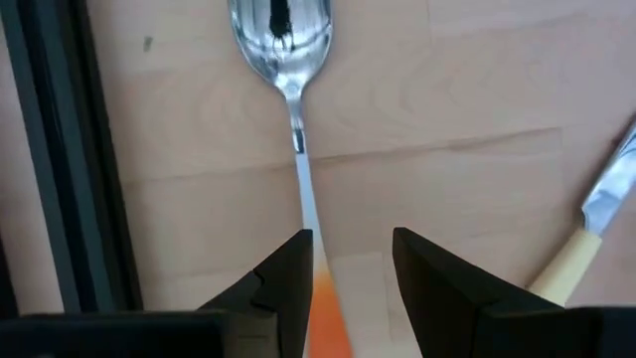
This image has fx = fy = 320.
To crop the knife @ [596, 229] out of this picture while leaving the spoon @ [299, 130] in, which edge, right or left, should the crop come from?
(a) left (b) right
b
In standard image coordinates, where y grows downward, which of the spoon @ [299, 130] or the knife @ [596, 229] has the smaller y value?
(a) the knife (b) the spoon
b
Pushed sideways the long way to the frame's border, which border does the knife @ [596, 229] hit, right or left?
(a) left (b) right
a
